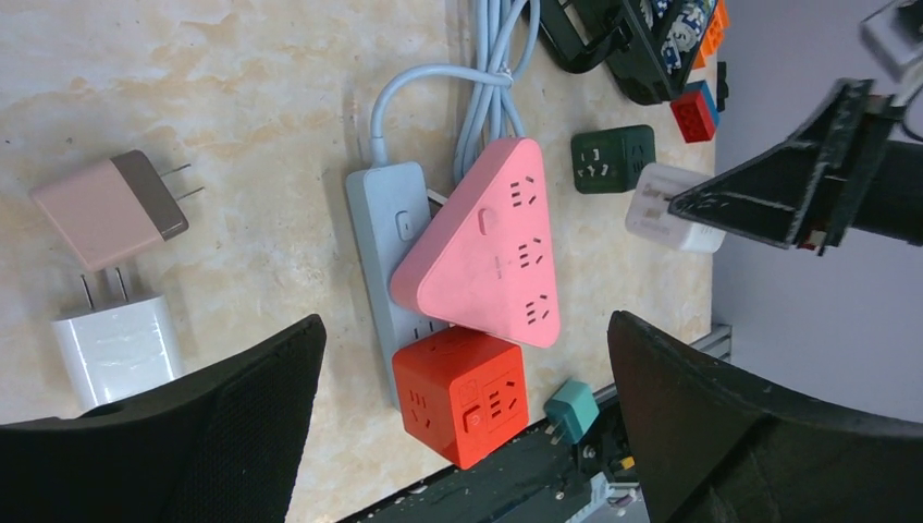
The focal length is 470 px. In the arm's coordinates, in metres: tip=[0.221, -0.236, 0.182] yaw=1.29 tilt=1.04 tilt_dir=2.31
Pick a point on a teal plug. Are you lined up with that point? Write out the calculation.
Teal plug: at (571, 409)
Where the gripper would land if it went straight down: (275, 284)
Gap right in the picture: about 0.259 m
Gap up in the picture: about -0.128 m
Picture right, in the arm's axes = (cos(yaw), sin(yaw)) = (cos(1.29), sin(1.29)) = (0.277, 0.961)
Picture up, in the arm's axes = (-sin(yaw), cos(yaw)) = (-0.961, 0.277)
Move = gap right * picture right + gap up * picture up = 0.259 * (0.277, 0.961) + (-0.128) * (-0.961, 0.277) = (0.195, 0.213) m
Target = tip + move = (0.221, -0.236) + (0.195, 0.213) = (0.416, -0.023) m
Length of the move = sqrt(0.195^2 + 0.213^2) = 0.289 m
Lined up (within 0.02 m)? 0.289 >= 0.02, so no
